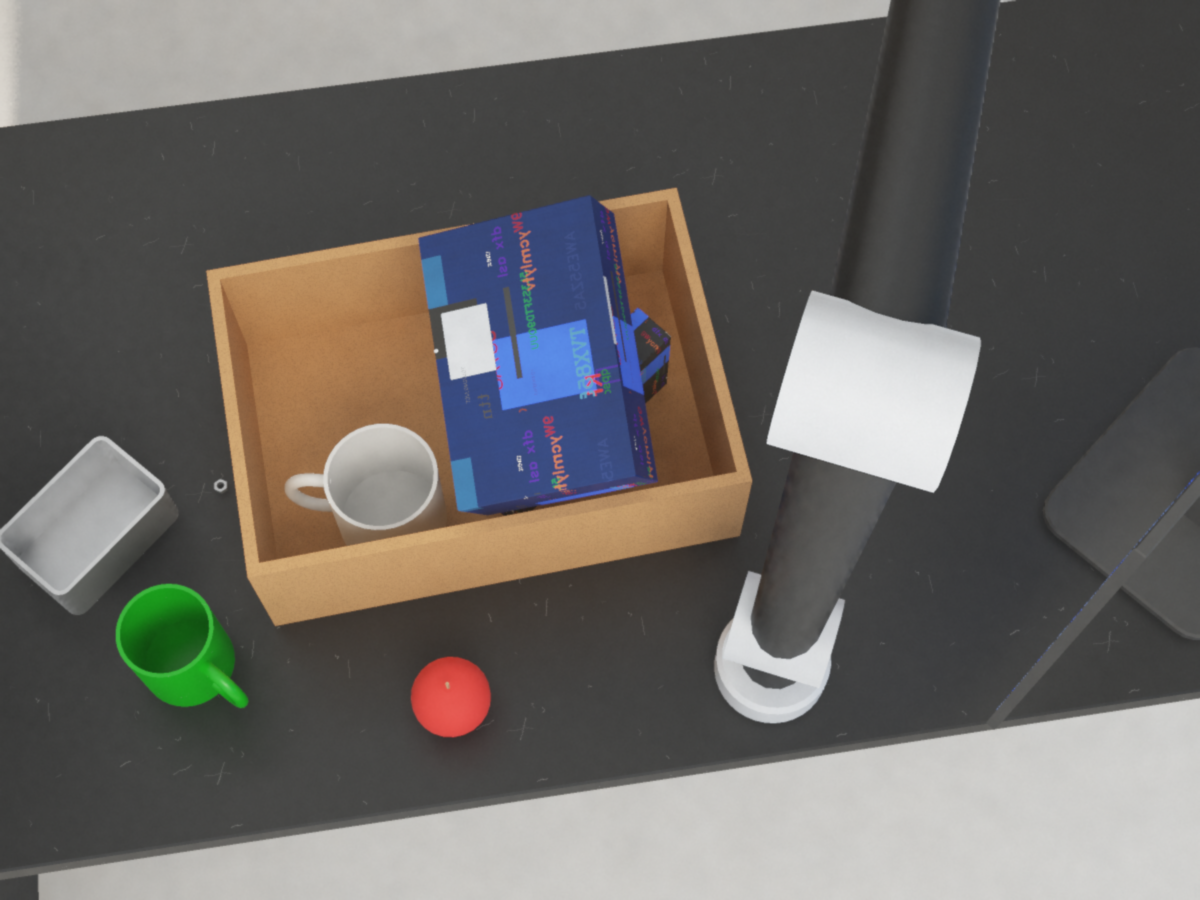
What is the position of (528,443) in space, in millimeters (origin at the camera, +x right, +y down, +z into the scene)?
(-52, -5, 1271)

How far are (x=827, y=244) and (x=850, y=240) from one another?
777 mm

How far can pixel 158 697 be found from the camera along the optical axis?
4.472ft

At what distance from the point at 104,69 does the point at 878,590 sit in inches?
59.44

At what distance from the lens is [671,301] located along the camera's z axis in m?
1.49

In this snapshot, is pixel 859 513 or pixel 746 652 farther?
pixel 746 652

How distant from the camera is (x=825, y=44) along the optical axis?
5.273 ft

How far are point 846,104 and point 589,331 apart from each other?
0.45 metres

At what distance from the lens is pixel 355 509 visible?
4.660 ft

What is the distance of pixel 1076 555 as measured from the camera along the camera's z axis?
4.641 ft

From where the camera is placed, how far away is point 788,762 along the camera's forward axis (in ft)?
6.72

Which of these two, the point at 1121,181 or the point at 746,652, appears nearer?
the point at 746,652

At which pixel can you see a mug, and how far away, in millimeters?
[377,485], 1429 millimeters

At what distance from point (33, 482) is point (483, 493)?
0.41 m

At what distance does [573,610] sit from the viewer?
4.577 ft

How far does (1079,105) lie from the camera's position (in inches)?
62.29

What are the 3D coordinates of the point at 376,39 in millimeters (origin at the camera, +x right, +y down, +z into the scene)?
(-313, -574, 2443)

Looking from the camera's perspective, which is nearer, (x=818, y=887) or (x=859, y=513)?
(x=859, y=513)
